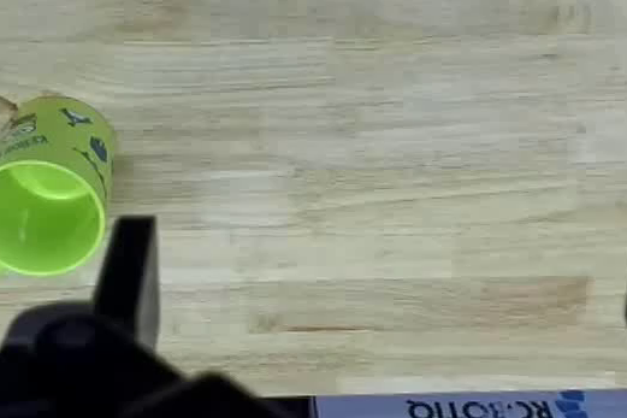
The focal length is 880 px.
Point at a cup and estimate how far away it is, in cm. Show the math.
Position in the image: (40, 196)
Endpoints: (28, 274), (53, 96)
Span in the image = sqrt((53 - 28)**2 + (274 - 96)**2) = 180 px
Actual span ~ 12.1 cm
Depth = focal length * actual span / span in the image = 880 * 12.1 / 180 = 59.2 cm
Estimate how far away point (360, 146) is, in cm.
64.0
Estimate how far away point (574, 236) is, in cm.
68.1
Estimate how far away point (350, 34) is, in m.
0.599
